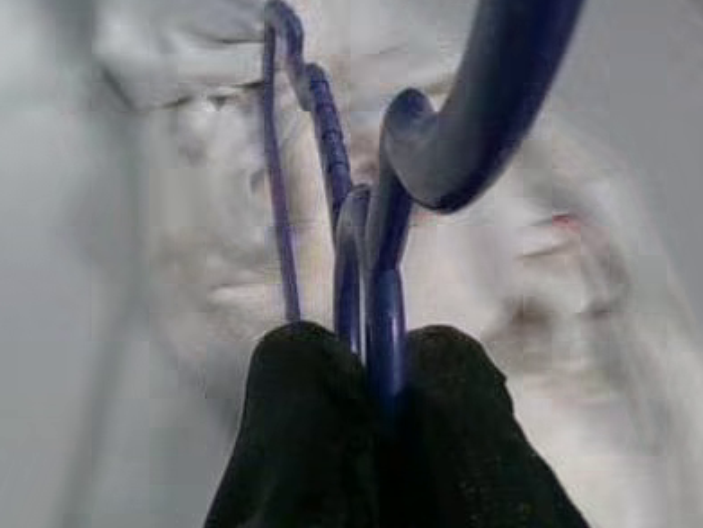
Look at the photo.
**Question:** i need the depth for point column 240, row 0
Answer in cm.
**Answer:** Roughly 29.9 cm.

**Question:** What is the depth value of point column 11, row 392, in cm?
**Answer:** Roughly 19.4 cm.

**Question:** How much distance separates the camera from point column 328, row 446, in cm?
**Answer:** Roughly 6.7 cm.

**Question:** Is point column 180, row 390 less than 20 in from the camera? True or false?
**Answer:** True.

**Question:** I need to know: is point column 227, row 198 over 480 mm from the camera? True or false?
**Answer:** False.

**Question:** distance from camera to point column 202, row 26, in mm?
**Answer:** Roughly 283 mm.

